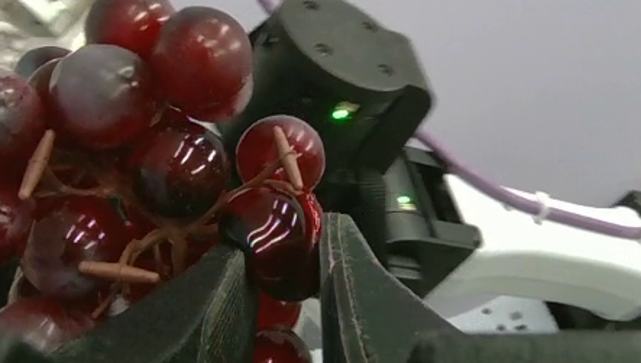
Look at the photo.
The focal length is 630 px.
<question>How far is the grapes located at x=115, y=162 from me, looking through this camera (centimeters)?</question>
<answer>13.7 cm</answer>
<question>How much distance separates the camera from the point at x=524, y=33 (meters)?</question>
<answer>0.645 m</answer>
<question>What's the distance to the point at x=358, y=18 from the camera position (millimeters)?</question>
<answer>248 mm</answer>
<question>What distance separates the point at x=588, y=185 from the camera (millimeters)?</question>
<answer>712 mm</answer>
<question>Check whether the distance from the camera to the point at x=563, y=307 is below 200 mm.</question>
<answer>No</answer>
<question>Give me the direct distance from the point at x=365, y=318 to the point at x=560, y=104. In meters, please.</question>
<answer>0.650 m</answer>
